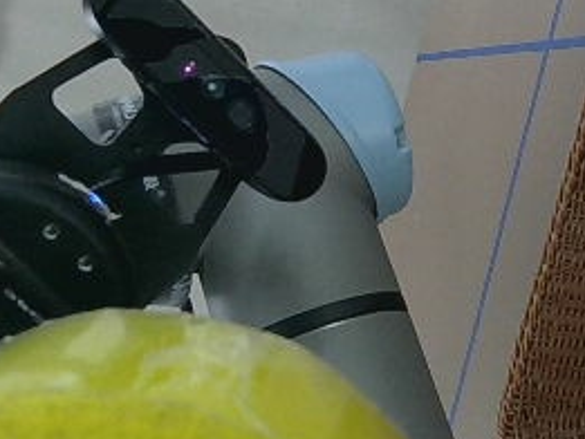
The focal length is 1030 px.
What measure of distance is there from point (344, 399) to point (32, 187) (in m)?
0.19

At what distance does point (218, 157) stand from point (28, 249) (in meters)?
0.06

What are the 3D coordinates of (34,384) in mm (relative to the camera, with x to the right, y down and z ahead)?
(-26, 17, 108)

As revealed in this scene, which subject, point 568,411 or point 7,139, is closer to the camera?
point 7,139

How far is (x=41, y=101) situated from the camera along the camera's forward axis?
31.0cm

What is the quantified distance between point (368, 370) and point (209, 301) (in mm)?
69

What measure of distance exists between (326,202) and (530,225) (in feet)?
1.89

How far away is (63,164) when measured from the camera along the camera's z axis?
31.4 cm

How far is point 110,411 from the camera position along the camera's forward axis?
0.11 m

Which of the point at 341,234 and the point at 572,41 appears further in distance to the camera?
the point at 572,41

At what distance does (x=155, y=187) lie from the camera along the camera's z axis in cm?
31.9

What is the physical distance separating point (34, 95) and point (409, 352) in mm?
178

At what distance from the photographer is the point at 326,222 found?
0.40 m

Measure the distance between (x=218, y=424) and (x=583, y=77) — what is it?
849 millimetres

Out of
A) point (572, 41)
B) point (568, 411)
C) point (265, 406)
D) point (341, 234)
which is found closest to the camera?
point (265, 406)

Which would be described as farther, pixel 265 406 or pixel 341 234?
pixel 341 234

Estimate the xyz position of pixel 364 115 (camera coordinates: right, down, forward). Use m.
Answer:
(0.030, -0.044, 0.430)

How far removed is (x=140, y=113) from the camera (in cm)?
31.2

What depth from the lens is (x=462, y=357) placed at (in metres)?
1.02

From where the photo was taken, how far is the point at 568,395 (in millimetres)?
738

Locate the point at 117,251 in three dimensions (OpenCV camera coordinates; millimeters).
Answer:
(-52, 9, 311)

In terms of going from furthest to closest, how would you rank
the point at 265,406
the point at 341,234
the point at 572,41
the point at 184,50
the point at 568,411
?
the point at 572,41 > the point at 568,411 > the point at 341,234 > the point at 184,50 > the point at 265,406

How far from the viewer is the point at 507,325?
3.082 ft
